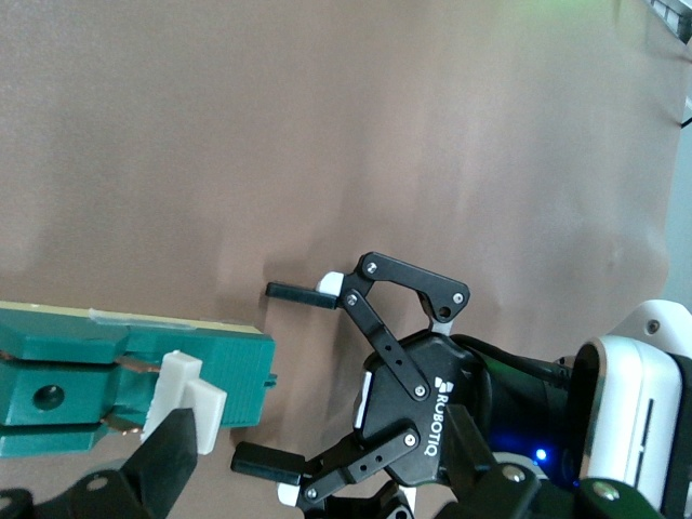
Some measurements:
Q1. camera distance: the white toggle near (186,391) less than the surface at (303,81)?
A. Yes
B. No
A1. A

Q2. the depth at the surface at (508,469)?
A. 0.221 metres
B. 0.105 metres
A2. B

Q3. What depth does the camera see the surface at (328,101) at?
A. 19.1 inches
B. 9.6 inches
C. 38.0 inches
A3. B

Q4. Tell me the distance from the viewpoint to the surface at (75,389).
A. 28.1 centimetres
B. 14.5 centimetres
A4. B

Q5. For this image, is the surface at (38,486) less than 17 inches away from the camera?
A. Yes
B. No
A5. A

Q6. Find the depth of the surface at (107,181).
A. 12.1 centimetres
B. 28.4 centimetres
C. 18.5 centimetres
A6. C

